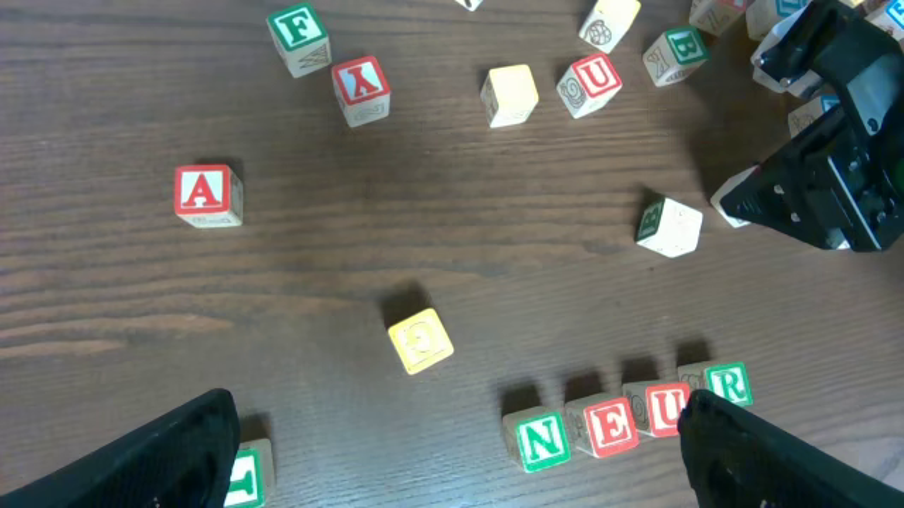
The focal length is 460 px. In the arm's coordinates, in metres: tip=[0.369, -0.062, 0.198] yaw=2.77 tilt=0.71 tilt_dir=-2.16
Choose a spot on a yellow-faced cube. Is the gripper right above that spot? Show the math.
Yellow-faced cube: pixel (421, 343)
Spot straight below the gripper: (395, 382)
Error right in the picture: about 0.012 m
Error up in the picture: about 0.023 m
Picture right, in the arm's axes = (cos(yaw), sin(yaw)) = (cos(2.77), sin(2.77)) = (-0.932, 0.363)
Picture up, in the arm's axes = (-sin(yaw), cos(yaw)) = (-0.363, -0.932)
Move = error right * picture right + error up * picture up = 0.012 * (-0.932, 0.363) + 0.023 * (-0.363, -0.932) = (-0.020, -0.017) m
New position = tip + move = (0.369, -0.062) + (-0.020, -0.017) = (0.349, -0.079) m
Length of the move = sqrt((-0.020)^2 + (-0.017)^2) = 0.026 m
Lined up (within 0.02 m)? 0.026 >= 0.02, so no
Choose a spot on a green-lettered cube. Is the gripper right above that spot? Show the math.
Green-lettered cube: pixel (300, 35)
Spot straight below the gripper: (395, 382)
Error right in the picture: about -0.071 m
Error up in the picture: about 0.216 m
Picture right, in the arm's axes = (cos(yaw), sin(yaw)) = (cos(2.77), sin(2.77)) = (-0.932, 0.363)
Picture up, in the arm's axes = (-sin(yaw), cos(yaw)) = (-0.363, -0.932)
Move = error right * picture right + error up * picture up = -0.071 * (-0.932, 0.363) + 0.216 * (-0.363, -0.932) = (-0.012, -0.227) m
New position = tip + move = (0.369, -0.062) + (-0.012, -0.227) = (0.357, -0.289) m
Length of the move = sqrt((-0.012)^2 + (-0.227)^2) = 0.227 m
Lined up (within 0.02 m)? 0.227 >= 0.02, so no
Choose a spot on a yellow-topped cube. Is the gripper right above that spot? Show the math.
Yellow-topped cube: pixel (510, 96)
Spot straight below the gripper: (395, 382)
Error right in the picture: about 0.068 m
Error up in the picture: about 0.186 m
Picture right, in the arm's axes = (cos(yaw), sin(yaw)) = (cos(2.77), sin(2.77)) = (-0.932, 0.363)
Picture up, in the arm's axes = (-sin(yaw), cos(yaw)) = (-0.363, -0.932)
Move = error right * picture right + error up * picture up = 0.068 * (-0.932, 0.363) + 0.186 * (-0.363, -0.932) = (-0.131, -0.149) m
New position = tip + move = (0.369, -0.062) + (-0.131, -0.149) = (0.238, -0.211) m
Length of the move = sqrt((-0.131)^2 + (-0.149)^2) = 0.198 m
Lined up (within 0.02 m)? 0.198 >= 0.02, so no
